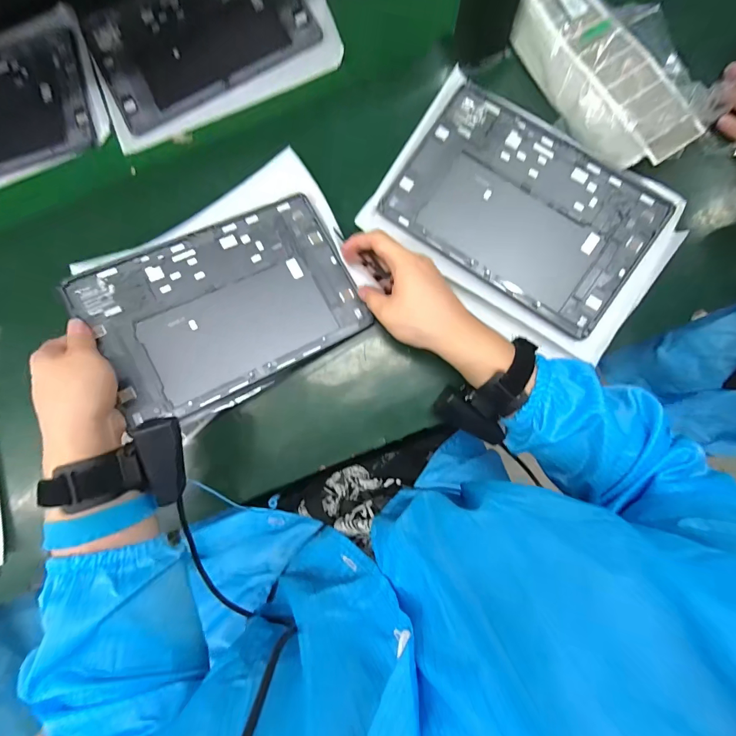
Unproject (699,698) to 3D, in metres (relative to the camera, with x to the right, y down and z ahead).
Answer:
(0.117, 0.117, 0.132)

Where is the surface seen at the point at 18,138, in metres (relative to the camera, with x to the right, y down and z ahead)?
(-0.421, -0.277, 0.449)

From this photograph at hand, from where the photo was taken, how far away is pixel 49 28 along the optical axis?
0.46 m

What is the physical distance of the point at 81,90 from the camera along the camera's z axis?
1.471ft

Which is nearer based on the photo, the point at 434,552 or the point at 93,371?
the point at 434,552

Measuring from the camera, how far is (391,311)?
33.7 centimetres

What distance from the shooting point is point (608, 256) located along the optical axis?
383 millimetres

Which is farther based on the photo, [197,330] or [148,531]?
[197,330]

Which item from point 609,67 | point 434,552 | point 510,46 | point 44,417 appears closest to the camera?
point 434,552

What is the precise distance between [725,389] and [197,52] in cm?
86.6

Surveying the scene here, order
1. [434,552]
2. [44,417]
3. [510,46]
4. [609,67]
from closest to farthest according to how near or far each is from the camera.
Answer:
1. [434,552]
2. [44,417]
3. [609,67]
4. [510,46]

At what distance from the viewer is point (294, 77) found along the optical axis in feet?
1.44

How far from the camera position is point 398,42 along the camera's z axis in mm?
414

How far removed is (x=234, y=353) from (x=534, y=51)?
0.44m

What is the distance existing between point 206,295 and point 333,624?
0.31m

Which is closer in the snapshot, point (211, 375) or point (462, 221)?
point (211, 375)

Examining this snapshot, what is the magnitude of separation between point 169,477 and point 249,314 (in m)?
0.17

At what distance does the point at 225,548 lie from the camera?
475mm

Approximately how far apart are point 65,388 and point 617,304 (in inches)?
19.82

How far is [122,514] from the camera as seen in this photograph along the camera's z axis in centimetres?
29.5

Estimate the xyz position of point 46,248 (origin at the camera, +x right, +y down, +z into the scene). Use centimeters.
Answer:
(-36.6, -13.5, 42.4)

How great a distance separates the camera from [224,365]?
0.37m

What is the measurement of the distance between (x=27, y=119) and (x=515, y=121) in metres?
0.57
